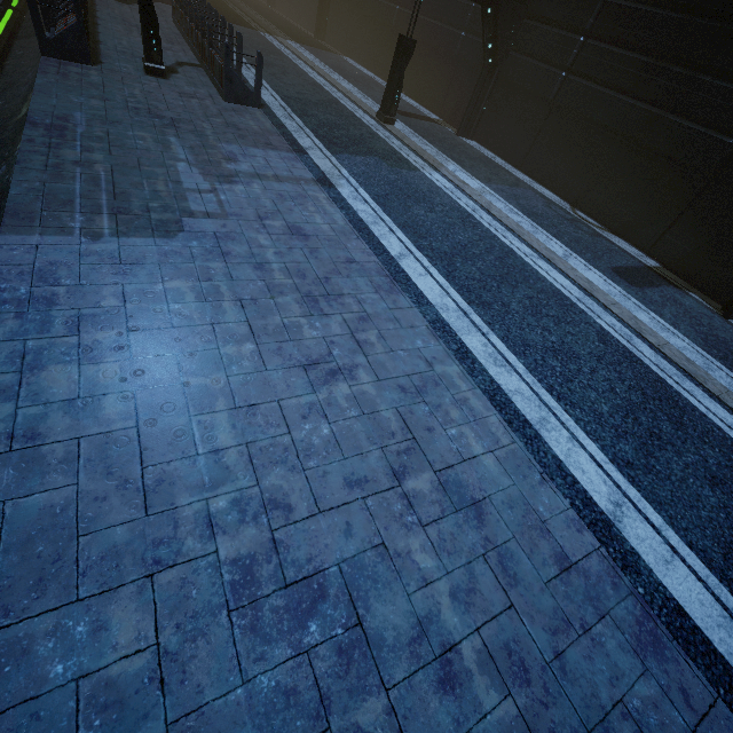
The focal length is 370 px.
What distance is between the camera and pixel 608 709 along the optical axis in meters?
2.72

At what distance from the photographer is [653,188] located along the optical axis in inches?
428

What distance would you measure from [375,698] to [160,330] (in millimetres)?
3815

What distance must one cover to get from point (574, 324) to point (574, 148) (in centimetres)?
953

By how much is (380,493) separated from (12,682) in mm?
2573

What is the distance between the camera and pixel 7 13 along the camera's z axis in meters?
13.2

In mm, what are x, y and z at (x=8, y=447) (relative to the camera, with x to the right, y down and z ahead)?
(-2758, 622, 2824)

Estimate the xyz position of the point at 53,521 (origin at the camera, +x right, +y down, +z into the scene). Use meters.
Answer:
(-2.20, 1.09, 2.58)

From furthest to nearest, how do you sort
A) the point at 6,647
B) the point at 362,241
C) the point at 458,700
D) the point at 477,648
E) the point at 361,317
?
the point at 362,241 > the point at 361,317 > the point at 477,648 > the point at 458,700 > the point at 6,647

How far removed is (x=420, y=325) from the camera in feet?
17.8

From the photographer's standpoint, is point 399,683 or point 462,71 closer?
point 399,683

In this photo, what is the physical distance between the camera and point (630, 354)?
6.58 metres

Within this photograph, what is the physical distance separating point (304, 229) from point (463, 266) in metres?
3.12

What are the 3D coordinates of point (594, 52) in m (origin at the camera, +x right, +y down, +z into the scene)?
(7.16, -9.86, 11.49)

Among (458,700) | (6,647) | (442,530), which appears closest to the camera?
(6,647)

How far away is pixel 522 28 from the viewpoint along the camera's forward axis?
527 inches

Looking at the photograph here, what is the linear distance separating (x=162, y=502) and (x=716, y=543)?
572 cm

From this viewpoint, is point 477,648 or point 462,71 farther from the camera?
point 462,71

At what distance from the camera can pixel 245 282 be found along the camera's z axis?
5.00 meters

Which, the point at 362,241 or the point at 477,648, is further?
the point at 362,241

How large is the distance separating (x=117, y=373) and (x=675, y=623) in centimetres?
565

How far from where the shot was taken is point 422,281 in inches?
250

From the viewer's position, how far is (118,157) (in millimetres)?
6410
